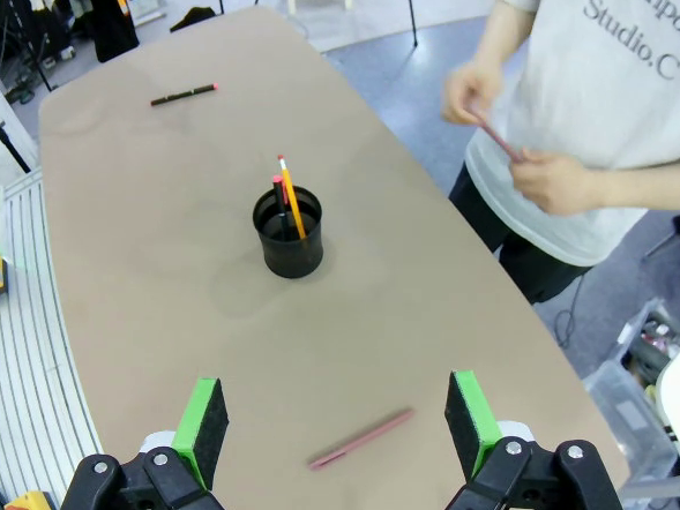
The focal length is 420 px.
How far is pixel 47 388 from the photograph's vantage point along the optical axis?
0.59 metres

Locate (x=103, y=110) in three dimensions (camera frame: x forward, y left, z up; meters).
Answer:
(0.721, 0.476, 0.297)

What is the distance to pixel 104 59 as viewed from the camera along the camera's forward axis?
1644 mm

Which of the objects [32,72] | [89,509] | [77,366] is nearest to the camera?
[89,509]

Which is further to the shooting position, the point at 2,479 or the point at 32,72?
the point at 32,72

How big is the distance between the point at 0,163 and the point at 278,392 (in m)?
1.95

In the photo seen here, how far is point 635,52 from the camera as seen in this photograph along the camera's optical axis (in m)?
0.37

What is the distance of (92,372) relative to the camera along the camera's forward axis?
19.17 inches

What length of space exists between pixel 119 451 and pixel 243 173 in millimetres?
446

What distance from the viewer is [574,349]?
147.3 cm

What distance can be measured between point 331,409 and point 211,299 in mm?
214

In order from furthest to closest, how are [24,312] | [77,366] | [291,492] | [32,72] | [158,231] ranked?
1. [32,72]
2. [24,312]
3. [158,231]
4. [77,366]
5. [291,492]

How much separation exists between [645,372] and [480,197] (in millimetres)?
1132

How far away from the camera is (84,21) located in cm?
142.7

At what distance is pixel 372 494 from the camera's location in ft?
1.42

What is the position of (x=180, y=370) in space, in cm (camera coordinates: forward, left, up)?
(49.5, 20.3, -14.7)

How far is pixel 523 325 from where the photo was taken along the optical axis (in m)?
0.53

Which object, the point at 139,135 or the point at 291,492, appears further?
the point at 139,135

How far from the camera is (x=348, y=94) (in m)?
0.73

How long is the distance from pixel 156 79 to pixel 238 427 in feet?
2.29

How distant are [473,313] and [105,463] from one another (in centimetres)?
51.1

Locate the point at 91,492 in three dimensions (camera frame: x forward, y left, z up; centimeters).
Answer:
(8.1, 6.3, -6.0)

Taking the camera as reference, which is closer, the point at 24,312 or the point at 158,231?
the point at 158,231
